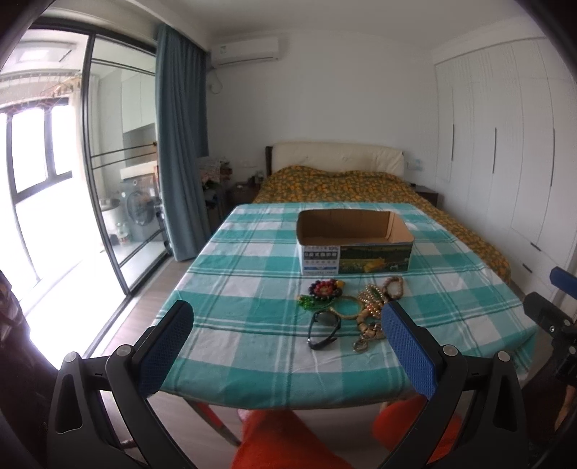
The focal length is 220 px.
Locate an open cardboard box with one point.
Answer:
[355,244]

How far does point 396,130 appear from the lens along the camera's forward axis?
2415 millimetres

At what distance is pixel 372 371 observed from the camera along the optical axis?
0.279 meters

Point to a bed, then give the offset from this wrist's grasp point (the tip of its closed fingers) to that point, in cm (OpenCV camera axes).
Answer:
(346, 184), offset (66.3, -63.3, 220.4)

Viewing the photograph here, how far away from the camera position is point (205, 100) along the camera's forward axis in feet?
7.721

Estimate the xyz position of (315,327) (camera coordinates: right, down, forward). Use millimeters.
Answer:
(52, 159, 377)

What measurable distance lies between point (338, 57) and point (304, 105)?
0.850 metres

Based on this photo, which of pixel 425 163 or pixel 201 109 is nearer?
pixel 201 109

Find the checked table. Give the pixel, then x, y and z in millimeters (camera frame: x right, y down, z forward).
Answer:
(252,289), at (-74, 111, 484)

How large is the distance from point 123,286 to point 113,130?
6.802 ft

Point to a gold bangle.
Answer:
(348, 308)

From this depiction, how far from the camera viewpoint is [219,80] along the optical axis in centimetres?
227.2

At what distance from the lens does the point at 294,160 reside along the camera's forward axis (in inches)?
100.47

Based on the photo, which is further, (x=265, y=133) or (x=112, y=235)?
(x=265, y=133)

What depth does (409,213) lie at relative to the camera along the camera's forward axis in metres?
0.888

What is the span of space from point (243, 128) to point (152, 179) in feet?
4.236

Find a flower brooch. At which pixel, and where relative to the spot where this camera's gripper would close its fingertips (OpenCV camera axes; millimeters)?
[325, 289], offset (82, 71, 328)

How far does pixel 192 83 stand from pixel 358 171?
2255mm

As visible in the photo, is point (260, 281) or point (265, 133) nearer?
point (260, 281)

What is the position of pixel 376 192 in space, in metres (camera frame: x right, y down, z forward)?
(0.985, -0.514, 2.264)

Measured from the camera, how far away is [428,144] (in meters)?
2.445

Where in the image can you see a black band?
[323,330]

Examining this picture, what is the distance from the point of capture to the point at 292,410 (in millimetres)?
254
